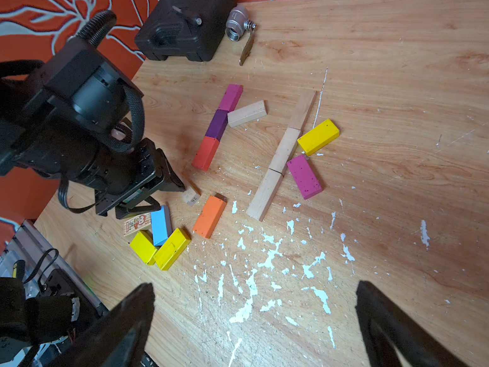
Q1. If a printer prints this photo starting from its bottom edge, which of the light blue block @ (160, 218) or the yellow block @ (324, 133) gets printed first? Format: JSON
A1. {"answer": "the light blue block"}

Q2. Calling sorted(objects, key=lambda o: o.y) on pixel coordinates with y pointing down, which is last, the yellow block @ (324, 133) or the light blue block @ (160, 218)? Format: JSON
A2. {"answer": "the light blue block"}

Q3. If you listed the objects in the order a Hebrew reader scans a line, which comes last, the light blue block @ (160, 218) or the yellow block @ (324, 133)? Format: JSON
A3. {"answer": "the light blue block"}

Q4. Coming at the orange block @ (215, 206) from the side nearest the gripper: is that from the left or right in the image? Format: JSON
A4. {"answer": "right"}

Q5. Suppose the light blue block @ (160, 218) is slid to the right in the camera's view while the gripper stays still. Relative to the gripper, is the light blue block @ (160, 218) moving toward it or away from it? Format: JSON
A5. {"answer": "toward it"}

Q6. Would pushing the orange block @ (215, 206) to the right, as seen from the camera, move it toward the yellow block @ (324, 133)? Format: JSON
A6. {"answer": "yes"}

